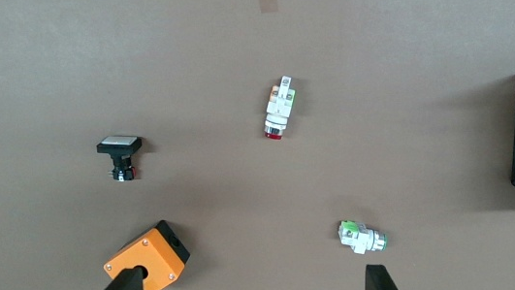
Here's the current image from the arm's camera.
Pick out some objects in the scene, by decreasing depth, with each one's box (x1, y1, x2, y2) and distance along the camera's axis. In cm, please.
white green connector: [338, 220, 387, 254], 50.4 cm
black electrical switch: [97, 136, 142, 181], 49.5 cm

